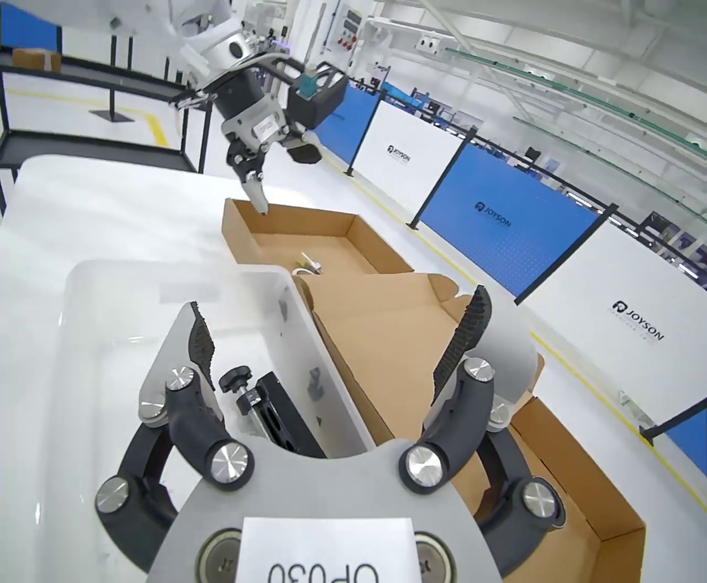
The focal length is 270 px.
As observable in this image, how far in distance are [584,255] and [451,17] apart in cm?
468.4

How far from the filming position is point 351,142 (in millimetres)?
3561

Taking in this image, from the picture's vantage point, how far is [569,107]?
3.365 m

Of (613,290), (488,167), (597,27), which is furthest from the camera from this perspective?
(597,27)

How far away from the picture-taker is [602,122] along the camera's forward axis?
3170 mm

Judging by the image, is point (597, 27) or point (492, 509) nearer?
point (492, 509)

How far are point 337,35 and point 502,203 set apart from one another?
3732 millimetres

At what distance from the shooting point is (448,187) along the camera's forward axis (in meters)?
2.585

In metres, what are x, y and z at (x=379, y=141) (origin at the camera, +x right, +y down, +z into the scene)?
(0.475, -1.770, 3.216)

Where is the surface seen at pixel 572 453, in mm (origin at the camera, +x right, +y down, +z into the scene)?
(317, 228, 335)

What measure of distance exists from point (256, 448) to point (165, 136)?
128.37 inches

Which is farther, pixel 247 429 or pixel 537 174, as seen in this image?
pixel 537 174

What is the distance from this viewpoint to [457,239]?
8.354 ft

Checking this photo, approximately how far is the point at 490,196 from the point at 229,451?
2706mm

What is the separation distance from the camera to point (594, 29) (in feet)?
8.894

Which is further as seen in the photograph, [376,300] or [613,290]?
[613,290]

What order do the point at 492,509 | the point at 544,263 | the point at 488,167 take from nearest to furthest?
the point at 492,509 → the point at 544,263 → the point at 488,167

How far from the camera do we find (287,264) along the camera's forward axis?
0.493m

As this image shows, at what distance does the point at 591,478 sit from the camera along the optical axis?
1.037 feet

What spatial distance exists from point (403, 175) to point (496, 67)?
9.030ft

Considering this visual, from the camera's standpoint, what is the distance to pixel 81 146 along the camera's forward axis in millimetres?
1384

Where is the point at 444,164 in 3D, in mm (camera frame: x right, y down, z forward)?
(1046, -1218, 2621)

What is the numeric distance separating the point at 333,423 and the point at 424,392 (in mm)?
129
